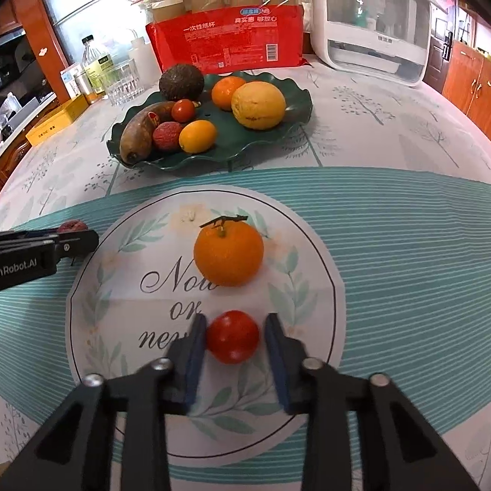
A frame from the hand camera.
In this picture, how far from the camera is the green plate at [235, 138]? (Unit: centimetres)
20.6 centimetres.
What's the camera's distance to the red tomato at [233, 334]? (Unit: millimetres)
108 millimetres.
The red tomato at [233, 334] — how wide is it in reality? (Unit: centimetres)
2.7 centimetres.
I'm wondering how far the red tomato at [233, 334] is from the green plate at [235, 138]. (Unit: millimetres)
184 millimetres.
